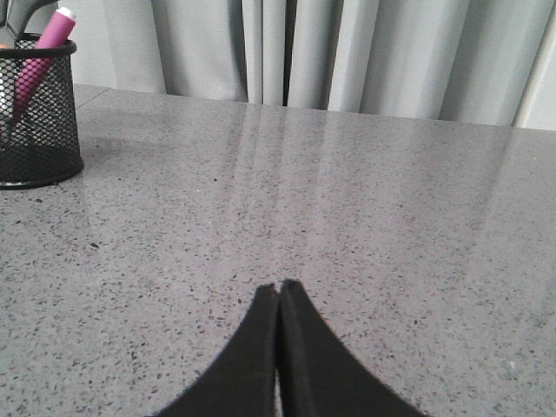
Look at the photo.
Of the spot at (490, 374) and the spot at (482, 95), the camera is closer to the spot at (490, 374).
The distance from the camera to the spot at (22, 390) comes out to 17.3 cm.
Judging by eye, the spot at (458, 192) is 38.6 cm from the camera.
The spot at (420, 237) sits 30.8 cm from the camera.
